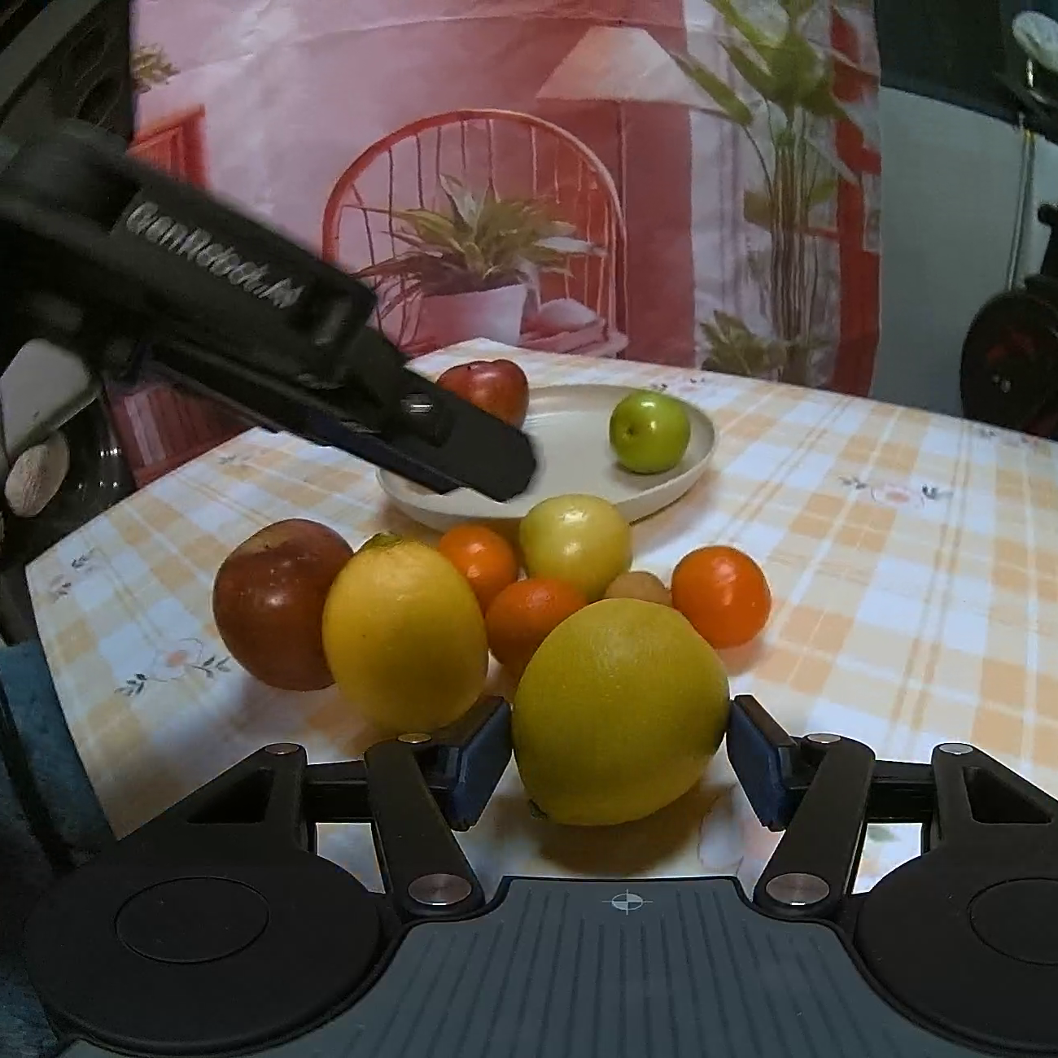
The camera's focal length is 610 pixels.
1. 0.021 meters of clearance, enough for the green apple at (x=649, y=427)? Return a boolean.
false
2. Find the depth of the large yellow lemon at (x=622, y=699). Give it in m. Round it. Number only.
0.12
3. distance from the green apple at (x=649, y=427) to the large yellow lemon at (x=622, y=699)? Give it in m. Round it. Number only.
0.22
